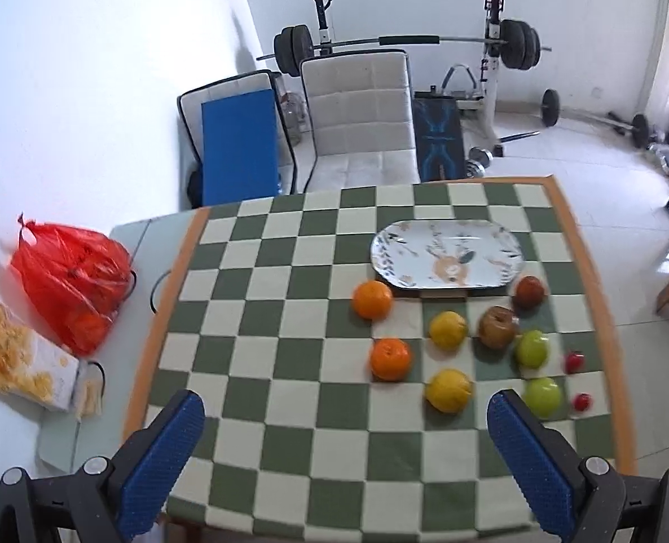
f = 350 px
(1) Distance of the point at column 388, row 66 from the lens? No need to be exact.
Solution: 1.1 m.
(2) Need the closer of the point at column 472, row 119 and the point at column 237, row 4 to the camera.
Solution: The point at column 237, row 4.
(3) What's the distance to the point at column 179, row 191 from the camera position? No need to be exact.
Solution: 1.2 m.
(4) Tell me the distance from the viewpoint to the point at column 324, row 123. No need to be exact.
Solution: 1.2 m.
